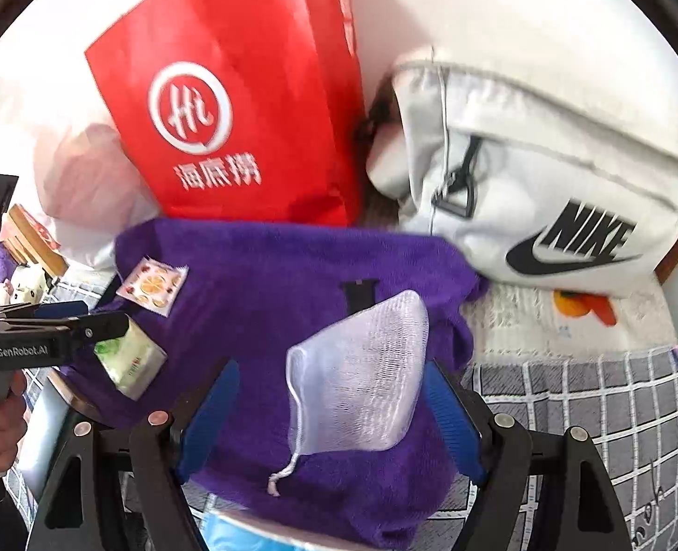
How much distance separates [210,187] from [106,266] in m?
0.204

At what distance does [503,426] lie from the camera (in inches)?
2.55

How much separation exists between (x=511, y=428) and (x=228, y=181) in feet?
0.847

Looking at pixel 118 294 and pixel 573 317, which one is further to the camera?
pixel 118 294

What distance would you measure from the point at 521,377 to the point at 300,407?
0.516ft

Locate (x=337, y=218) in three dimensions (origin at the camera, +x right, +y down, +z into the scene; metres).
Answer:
(-0.001, -0.049, 0.245)

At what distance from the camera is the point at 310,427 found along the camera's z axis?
0.534 feet

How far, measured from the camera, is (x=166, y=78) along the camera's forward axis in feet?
0.507

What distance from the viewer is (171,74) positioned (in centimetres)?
15.2

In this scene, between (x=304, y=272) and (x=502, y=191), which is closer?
(x=502, y=191)

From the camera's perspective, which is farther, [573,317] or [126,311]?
[126,311]

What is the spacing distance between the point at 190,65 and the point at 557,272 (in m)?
0.324

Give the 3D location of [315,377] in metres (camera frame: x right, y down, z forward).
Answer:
(-0.015, 0.066, 0.177)

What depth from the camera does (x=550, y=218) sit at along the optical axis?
0.160 m

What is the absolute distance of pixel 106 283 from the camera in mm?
290

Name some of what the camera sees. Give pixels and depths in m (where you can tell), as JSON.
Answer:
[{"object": "orange-print wipe sachet", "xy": [153, 285], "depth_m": 0.252}, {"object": "red paper bag", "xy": [242, 122], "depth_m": 0.184}, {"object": "purple towel", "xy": [279, 285], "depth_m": 0.246}, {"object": "checked bedsheet", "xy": [605, 411]}, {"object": "green tissue pack", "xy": [132, 362], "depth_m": 0.180}, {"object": "white mesh pouch", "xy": [363, 378]}]

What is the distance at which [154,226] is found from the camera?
11.33 inches

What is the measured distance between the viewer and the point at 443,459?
0.124 metres
